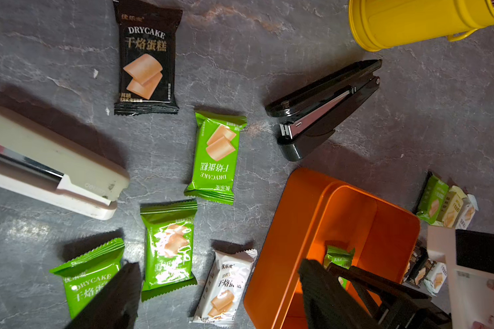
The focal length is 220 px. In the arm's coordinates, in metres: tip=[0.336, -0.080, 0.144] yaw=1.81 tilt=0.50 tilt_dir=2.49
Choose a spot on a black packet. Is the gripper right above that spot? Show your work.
Black packet: at (146, 57)
Spot straight below the gripper: (167, 180)
Offset right in the picture ≈ -0.014 m
Offset up in the picture ≈ 0.102 m
Picture right, in the arm's axes = (cos(yaw), sin(yaw)) = (cos(1.81), sin(1.81)) = (-0.237, 0.972)
Picture up, in the arm's axes = (-sin(yaw), cos(yaw)) = (-0.972, -0.237)
Move = offset right × picture right + offset up × picture up = -0.014 × (-0.237, 0.972) + 0.102 × (-0.972, -0.237) = (-0.096, -0.038) m
Goal = tip + move = (0.336, -0.080) + (-0.096, -0.038) = (0.240, -0.118) m
Length of the move = √((-0.096)² + (-0.038)²) = 0.103 m
Lined up (within 0.02 m)? 0.103 ≥ 0.02, so no
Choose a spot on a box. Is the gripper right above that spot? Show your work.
Box: at (280, 240)
Spot straight below the gripper: (167, 180)
Offset right in the picture ≈ 0.118 m
Offset up in the picture ≈ -0.073 m
Picture right, in the arm's axes = (cos(yaw), sin(yaw)) = (cos(1.81), sin(1.81)) = (-0.237, 0.972)
Picture up, in the arm's axes = (-sin(yaw), cos(yaw)) = (-0.972, -0.237)
Move = offset right × picture right + offset up × picture up = 0.118 × (-0.237, 0.972) + (-0.073) × (-0.972, -0.237) = (0.043, 0.132) m
Goal = tip + move = (0.336, -0.080) + (0.043, 0.132) = (0.379, 0.052) m
Length of the move = √(0.043² + 0.132²) = 0.139 m
Lined up (within 0.02 m)? 0.139 ≥ 0.02, so no
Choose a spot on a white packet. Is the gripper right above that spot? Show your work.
White packet: at (222, 288)
Spot straight below the gripper: (167, 180)
Offset right in the picture ≈ 0.052 m
Offset up in the picture ≈ -0.117 m
Picture right, in the arm's axes = (cos(yaw), sin(yaw)) = (cos(1.81), sin(1.81)) = (-0.237, 0.972)
Picture up, in the arm's axes = (-sin(yaw), cos(yaw)) = (-0.972, -0.237)
Move = offset right × picture right + offset up × picture up = 0.052 × (-0.237, 0.972) + (-0.117) × (-0.972, -0.237) = (0.101, 0.078) m
Goal = tip + move = (0.336, -0.080) + (0.101, 0.078) = (0.437, -0.002) m
Length of the move = √(0.101² + 0.078²) = 0.128 m
Lined up (within 0.02 m)? 0.128 ≥ 0.02, so no
